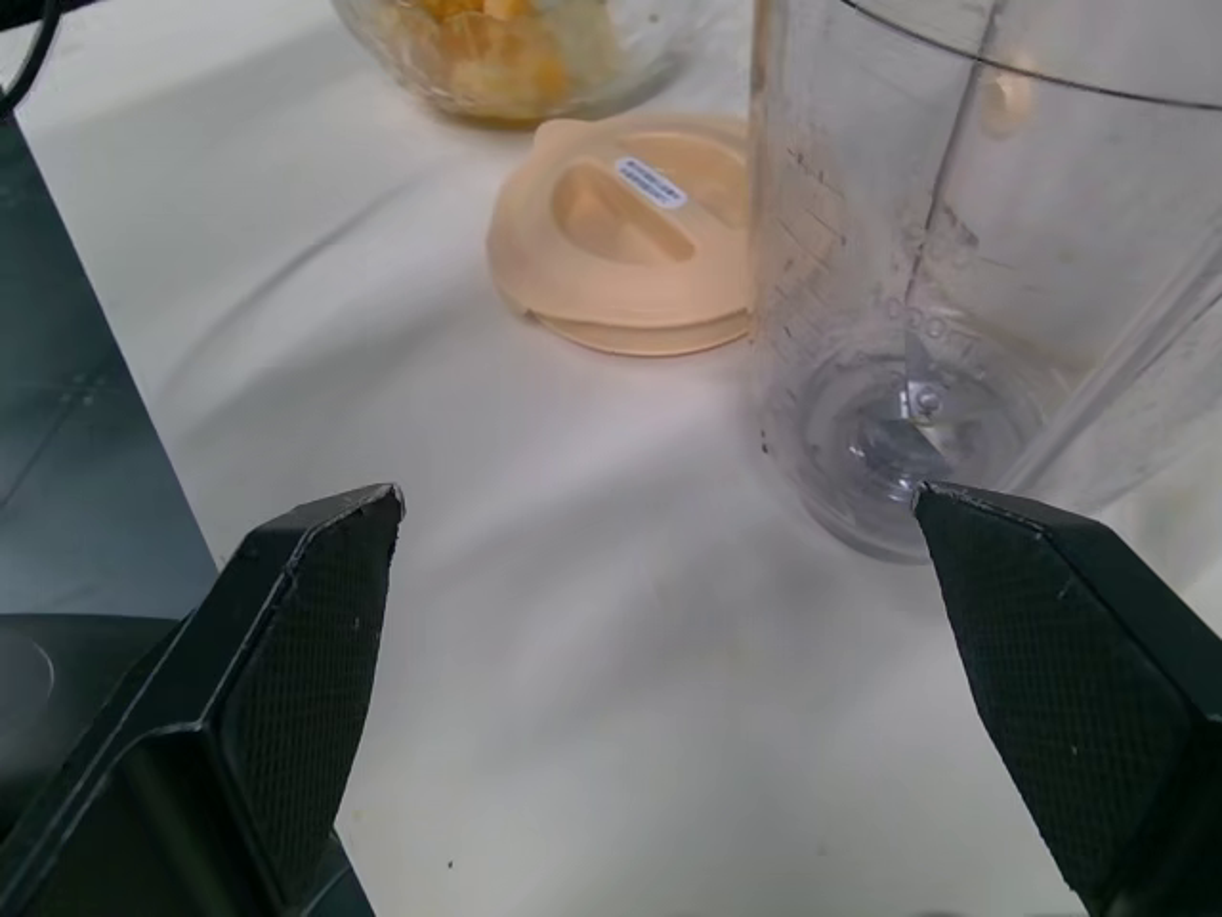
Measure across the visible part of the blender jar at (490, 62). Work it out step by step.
True span ≈ 14.7 cm
Opposite edges: (380, 62), (674, 62)
Span in pixels = 674 − 380 = 294 px
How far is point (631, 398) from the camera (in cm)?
26.0
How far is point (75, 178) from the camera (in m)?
0.38
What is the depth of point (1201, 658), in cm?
6.0
